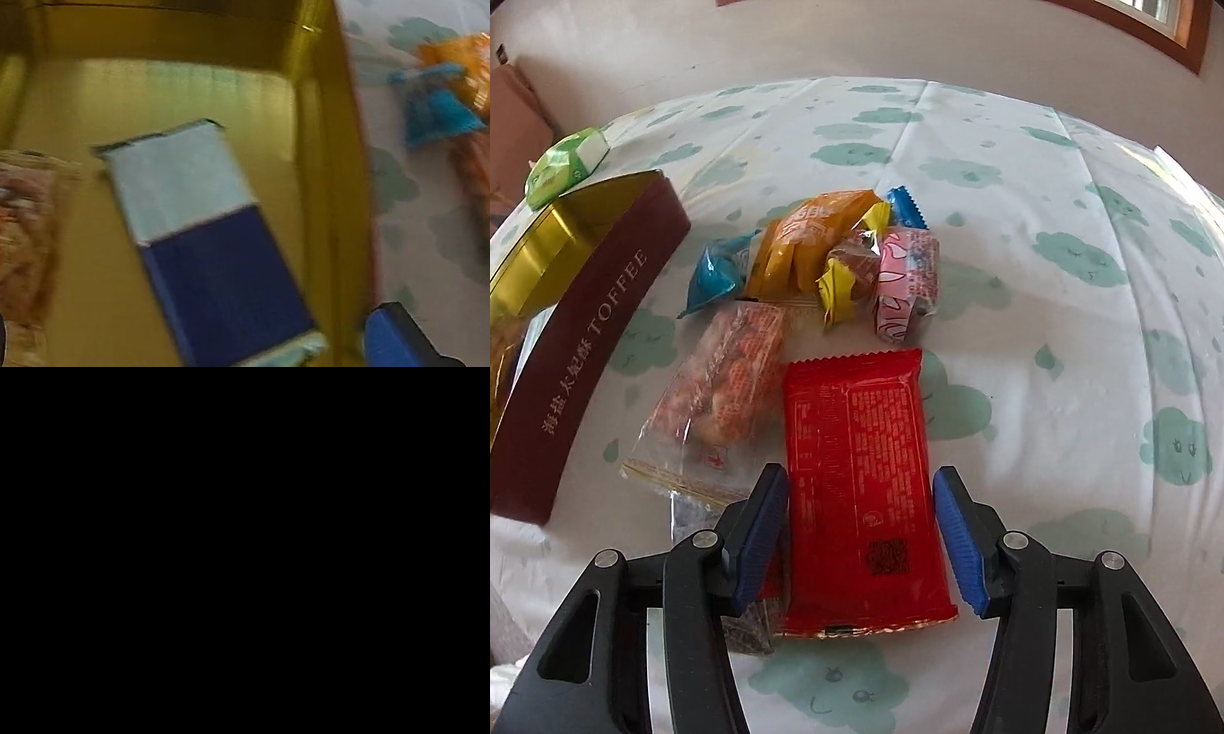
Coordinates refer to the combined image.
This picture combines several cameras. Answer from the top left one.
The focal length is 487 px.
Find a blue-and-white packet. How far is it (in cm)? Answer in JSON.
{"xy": [205, 236], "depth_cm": 19.5}
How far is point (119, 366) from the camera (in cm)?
18.4
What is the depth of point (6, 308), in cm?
17.6
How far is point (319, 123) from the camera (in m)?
0.242
